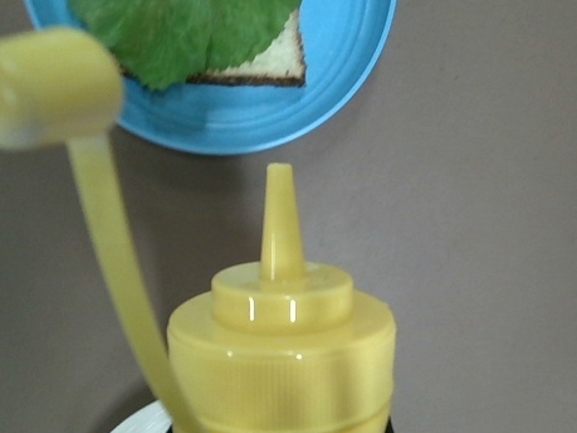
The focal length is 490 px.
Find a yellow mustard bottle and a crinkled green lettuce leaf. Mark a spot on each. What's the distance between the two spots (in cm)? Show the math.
Yellow mustard bottle: at (283, 353), depth ≈ 9.4 cm
Crinkled green lettuce leaf: at (174, 16), depth ≈ 25.1 cm
Offset in the image plane ≈ 16.0 cm
Depth offset = 25.1 - 9.4 = 15.7 cm
Straight-line distance = sqrt(offset in the image plane^2 + depth offset^2) = sqrt(16.0^2 + 15.7^2) = 22.4 cm
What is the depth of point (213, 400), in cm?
9.7
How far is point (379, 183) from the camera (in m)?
0.310
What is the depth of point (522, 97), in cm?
31.5
